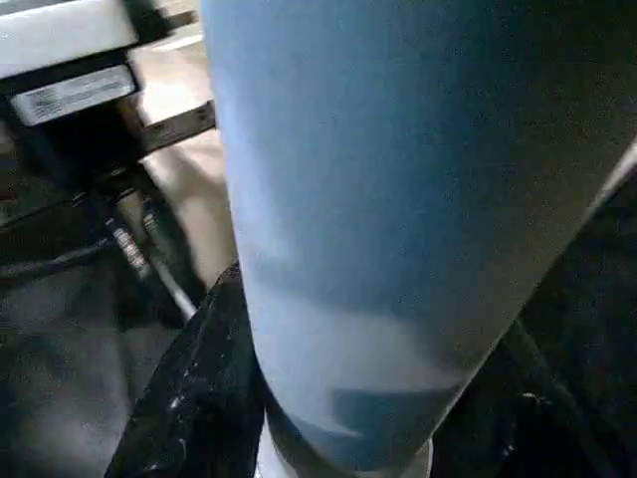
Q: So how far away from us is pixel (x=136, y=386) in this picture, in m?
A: About 0.164 m.
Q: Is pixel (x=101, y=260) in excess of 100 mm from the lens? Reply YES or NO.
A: YES.
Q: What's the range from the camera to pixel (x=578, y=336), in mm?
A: About 193 mm.
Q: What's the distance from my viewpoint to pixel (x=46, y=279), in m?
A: About 0.200 m.
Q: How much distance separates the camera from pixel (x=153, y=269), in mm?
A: About 162 mm.
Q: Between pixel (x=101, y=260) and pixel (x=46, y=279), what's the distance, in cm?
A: About 2.7 cm.
